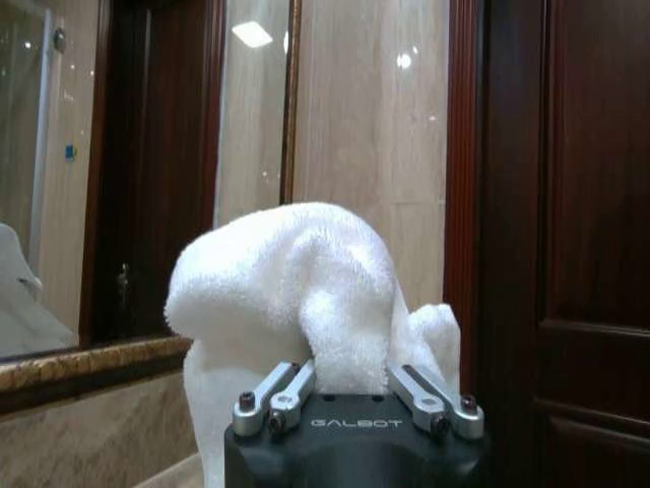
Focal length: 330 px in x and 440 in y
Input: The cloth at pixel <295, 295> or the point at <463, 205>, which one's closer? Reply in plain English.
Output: In the depth comparison of the point at <463, 205> and the cloth at pixel <295, 295>, the closer one is the cloth at pixel <295, 295>.
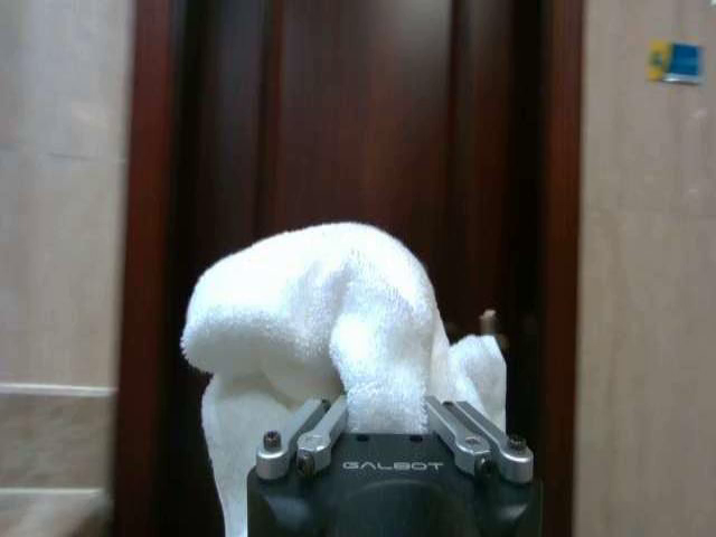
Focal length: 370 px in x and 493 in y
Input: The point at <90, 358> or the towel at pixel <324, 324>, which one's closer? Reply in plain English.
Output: In the depth comparison of the towel at pixel <324, 324> and the point at <90, 358>, the closer one is the towel at pixel <324, 324>.
